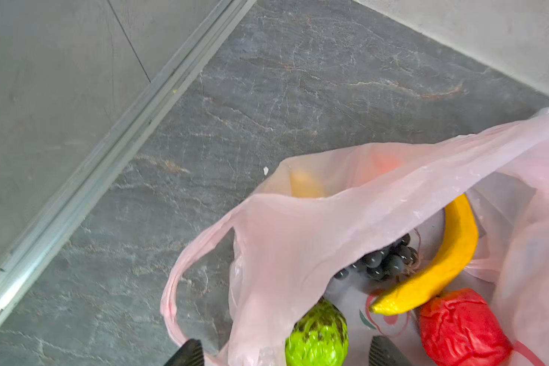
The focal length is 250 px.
Operator: Would light from a torch held at the green bumpy fruit @ (318, 342) have to travel left or right across the picture to reach the banana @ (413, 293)?
1. right 2. left
Robot: 1. right
Operator: Sweeping sideways from the photo's centre, which direction gets you to the banana before you hit the edge, left or right?
1. left 2. right
Robot: 2. right
Operator: If the image were mistakenly rotated 180 degrees, which side of centre would the red fruit @ (465, 342) land on, left or right?
1. right 2. left
Robot: 2. left
Operator: Starting from the middle of the photo, should the arm slide left or right to touch the red fruit @ (465, 342)?
1. left 2. right
Robot: 2. right
